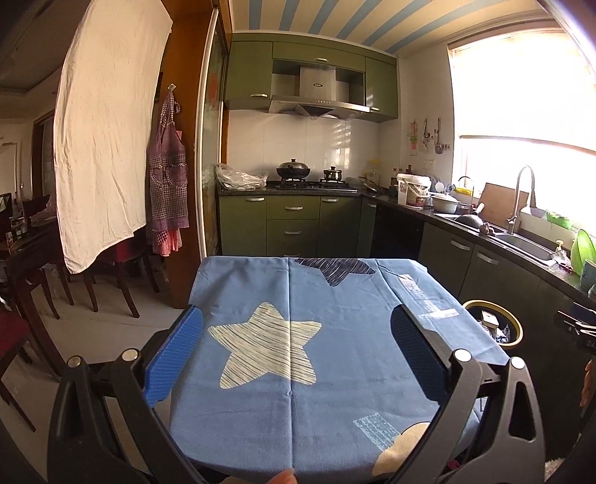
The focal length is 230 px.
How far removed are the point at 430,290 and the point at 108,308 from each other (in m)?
2.07

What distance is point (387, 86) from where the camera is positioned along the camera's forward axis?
1826mm

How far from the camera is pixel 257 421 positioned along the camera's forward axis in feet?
0.72

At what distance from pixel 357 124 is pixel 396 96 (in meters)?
0.58

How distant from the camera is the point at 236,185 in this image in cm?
181.9

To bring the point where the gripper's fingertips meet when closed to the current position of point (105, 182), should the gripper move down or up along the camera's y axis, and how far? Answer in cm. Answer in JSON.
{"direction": "up", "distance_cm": 28.9}

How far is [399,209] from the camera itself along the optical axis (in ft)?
4.67

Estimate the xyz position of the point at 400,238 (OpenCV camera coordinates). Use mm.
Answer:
(714, -32, 1441)

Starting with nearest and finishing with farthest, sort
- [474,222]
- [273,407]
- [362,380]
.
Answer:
[273,407], [362,380], [474,222]

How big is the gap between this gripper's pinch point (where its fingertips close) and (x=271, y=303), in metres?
0.37

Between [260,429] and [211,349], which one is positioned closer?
[260,429]

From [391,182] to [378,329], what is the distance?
6.692ft

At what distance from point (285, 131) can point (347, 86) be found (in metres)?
0.93

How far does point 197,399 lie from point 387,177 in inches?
98.61

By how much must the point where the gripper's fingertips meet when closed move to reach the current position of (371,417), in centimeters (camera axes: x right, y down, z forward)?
(9.9, 19.2, 9.1)

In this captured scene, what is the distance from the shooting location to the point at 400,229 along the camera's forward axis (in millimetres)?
1437

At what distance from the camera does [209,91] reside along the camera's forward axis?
4.124ft

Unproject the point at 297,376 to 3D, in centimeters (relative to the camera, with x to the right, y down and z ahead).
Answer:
(0.2, 19.6, 29.8)

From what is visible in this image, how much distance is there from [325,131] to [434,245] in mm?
1743

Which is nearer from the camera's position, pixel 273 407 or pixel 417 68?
pixel 273 407

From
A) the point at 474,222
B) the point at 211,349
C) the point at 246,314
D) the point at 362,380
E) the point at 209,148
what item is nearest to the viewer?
the point at 362,380

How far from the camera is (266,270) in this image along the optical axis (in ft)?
1.96

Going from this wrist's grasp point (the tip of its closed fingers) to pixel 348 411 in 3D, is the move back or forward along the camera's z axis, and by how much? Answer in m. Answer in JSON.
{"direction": "forward", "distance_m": 0.105}

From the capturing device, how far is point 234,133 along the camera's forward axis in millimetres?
2113

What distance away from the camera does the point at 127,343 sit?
1070 mm

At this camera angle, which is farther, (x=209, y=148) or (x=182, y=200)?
(x=209, y=148)

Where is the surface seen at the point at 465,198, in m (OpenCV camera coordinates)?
(1.249, -0.330, 1.325)
